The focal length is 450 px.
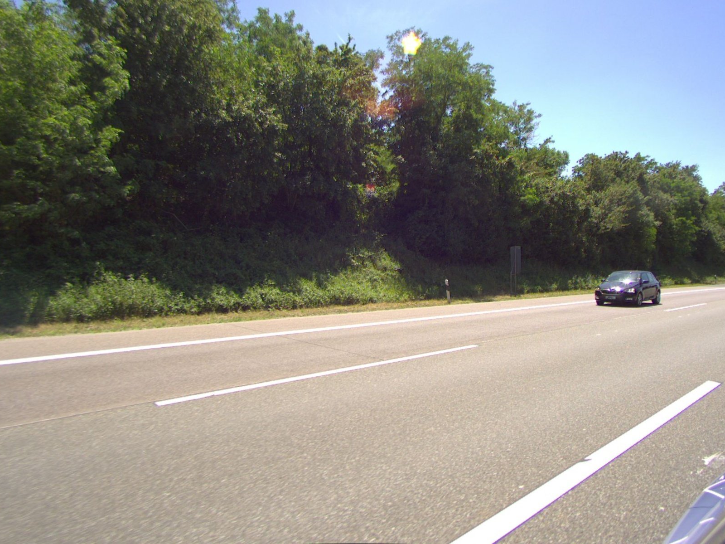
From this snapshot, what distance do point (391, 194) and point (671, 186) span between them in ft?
151

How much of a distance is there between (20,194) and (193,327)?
7.53 metres

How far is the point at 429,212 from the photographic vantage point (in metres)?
26.7

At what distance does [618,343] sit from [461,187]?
19.3 m

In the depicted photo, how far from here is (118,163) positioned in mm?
16347

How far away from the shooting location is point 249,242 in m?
19.5

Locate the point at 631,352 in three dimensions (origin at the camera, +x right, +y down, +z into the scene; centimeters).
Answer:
(478, 136, 806)

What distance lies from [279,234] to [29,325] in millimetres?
11660

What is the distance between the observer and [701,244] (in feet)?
198

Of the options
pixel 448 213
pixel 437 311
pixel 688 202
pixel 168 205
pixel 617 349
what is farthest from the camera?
pixel 688 202

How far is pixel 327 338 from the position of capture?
371 inches

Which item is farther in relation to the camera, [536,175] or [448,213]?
[536,175]

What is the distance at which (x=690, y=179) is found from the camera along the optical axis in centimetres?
6484

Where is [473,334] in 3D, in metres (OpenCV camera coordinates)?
(2.46, 1.34, 10.00)

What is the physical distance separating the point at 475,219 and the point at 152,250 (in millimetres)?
19502

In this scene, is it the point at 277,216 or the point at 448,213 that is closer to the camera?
the point at 277,216

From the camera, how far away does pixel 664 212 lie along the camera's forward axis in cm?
5379

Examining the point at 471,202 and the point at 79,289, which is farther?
the point at 471,202

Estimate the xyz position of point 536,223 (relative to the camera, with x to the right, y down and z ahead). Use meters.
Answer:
(13.13, -3.52, 33.98)

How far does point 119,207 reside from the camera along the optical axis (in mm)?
18055

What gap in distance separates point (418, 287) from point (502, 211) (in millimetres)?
12487

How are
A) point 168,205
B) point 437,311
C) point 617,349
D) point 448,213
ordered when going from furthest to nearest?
1. point 448,213
2. point 168,205
3. point 437,311
4. point 617,349

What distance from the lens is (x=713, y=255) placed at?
68.9 metres
